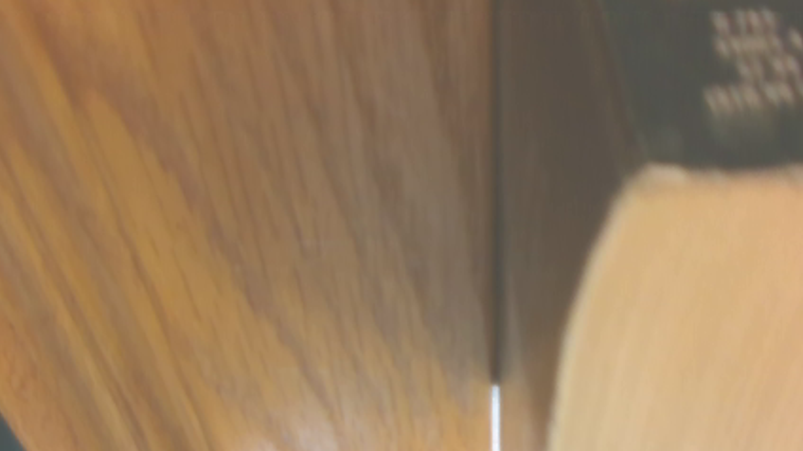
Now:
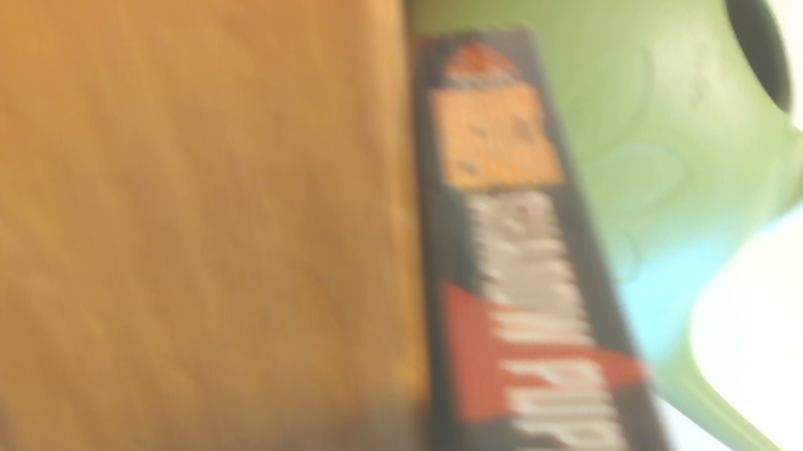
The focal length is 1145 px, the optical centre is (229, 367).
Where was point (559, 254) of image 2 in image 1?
out of view
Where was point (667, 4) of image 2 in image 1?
out of view
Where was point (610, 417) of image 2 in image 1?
out of view
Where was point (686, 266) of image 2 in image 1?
out of view
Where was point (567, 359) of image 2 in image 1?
out of view
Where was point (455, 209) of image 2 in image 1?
out of view
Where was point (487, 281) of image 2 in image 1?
out of view
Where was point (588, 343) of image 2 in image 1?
out of view
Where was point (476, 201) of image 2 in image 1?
out of view
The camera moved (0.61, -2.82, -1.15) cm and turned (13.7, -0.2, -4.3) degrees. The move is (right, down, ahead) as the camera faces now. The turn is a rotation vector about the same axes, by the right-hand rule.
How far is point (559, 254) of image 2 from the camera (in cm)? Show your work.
Match in image 1: out of view, so can't triangulate
Estimated depth: about 16.3 cm
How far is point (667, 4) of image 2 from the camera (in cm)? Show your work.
Match in image 1: out of view, so can't triangulate
Estimated depth: about 44.5 cm
